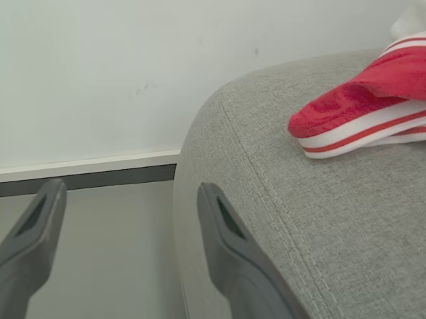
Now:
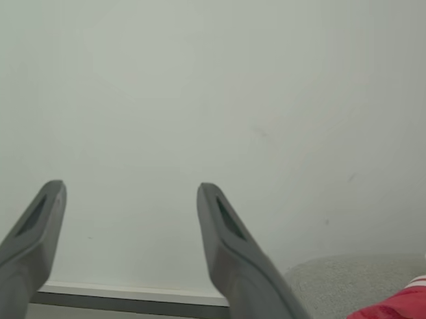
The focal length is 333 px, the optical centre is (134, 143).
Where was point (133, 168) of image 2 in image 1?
[2, 8]
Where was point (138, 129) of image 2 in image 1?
out of view
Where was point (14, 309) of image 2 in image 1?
on the gripper
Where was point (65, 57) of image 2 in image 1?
out of view
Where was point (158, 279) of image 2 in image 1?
[70, 150]
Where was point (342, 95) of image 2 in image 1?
out of view
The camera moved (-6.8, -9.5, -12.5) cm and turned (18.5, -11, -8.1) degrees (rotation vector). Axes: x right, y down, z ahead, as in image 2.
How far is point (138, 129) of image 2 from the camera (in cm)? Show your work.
In image 1: out of view, so can't triangulate
Depth by eye ≈ 61.2 cm
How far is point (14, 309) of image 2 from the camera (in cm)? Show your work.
In image 1: it moves with the camera, so can't triangulate
Depth by eye ≈ 7.2 cm
